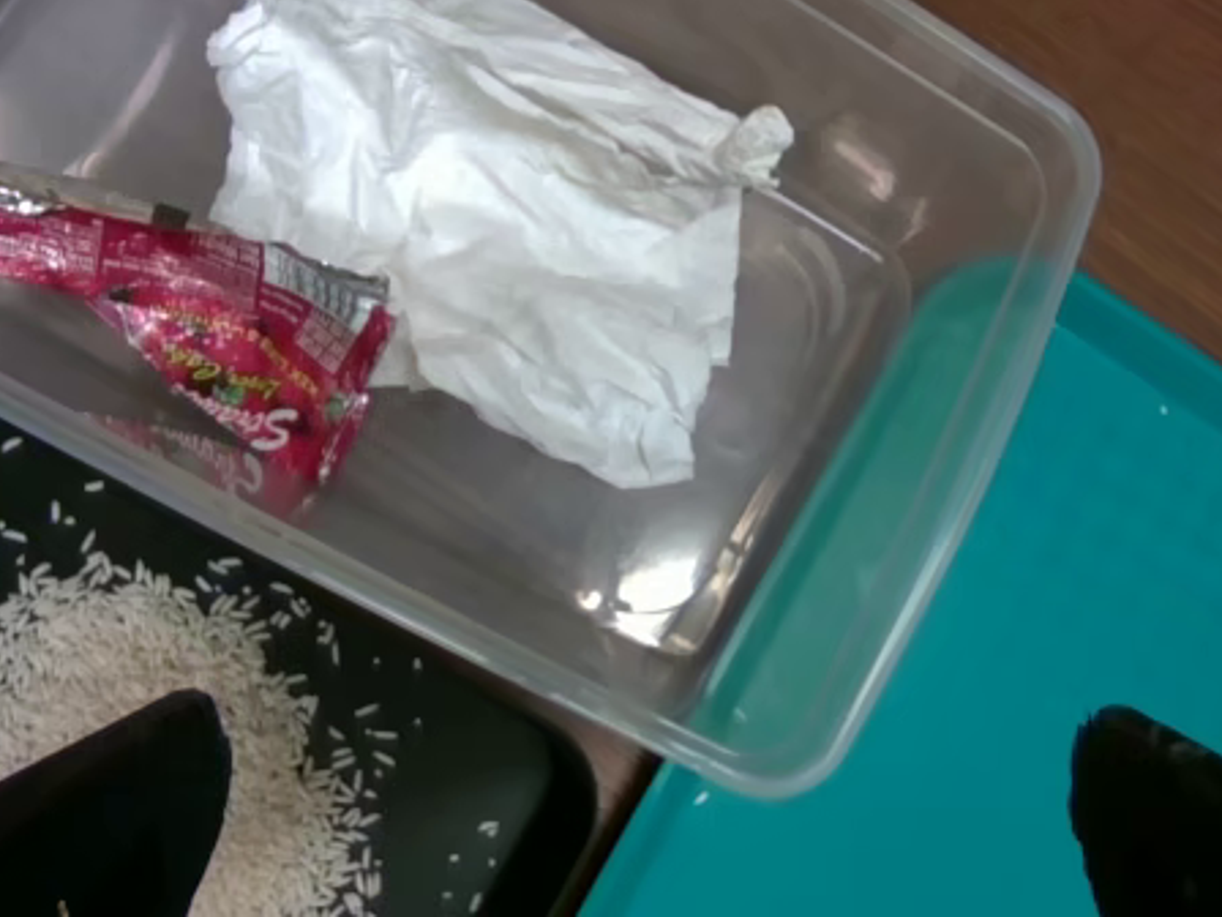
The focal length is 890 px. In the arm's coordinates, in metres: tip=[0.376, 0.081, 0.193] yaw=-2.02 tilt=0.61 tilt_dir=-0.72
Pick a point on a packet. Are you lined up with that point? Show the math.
Packet: pixel (189, 317)
Where the gripper would land if lowered straight down: (537, 611)
Gap right in the image: about -0.105 m
Gap up in the image: about 0.087 m
Image right, in the arm's axes = (cos(yaw), sin(yaw)) = (cos(-2.02), sin(-2.02)) = (-0.434, -0.901)
Image up, in the arm's axes = (-sin(yaw), cos(yaw)) = (0.901, -0.434)
Move = gap right * image right + gap up * image up = -0.105 * (-0.434, -0.901) + 0.087 * (0.901, -0.434) = (0.124, 0.057) m
Target = tip + move = (0.376, 0.081) + (0.124, 0.057) = (0.500, 0.138) m
Distance to move = sqrt(0.124^2 + 0.057^2) = 0.136 m
Lined up (within 0.02 m)? 0.136 >= 0.02, so no
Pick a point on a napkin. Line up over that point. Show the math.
Napkin: pixel (516, 208)
Where the gripper would land if lowered straight down: (537, 611)
Gap right in the image: about -0.011 m
Gap up in the image: about 0.124 m
Image right, in the arm's axes = (cos(yaw), sin(yaw)) = (cos(-2.02), sin(-2.02)) = (-0.434, -0.901)
Image up, in the arm's axes = (-sin(yaw), cos(yaw)) = (0.901, -0.434)
Move = gap right * image right + gap up * image up = -0.011 * (-0.434, -0.901) + 0.124 * (0.901, -0.434) = (0.116, -0.044) m
Target = tip + move = (0.376, 0.081) + (0.116, -0.044) = (0.492, 0.037) m
Distance to move = sqrt(0.116^2 + (-0.044)^2) = 0.124 m
Lined up before moving (within 0.02 m)? 0.124 >= 0.02, so no
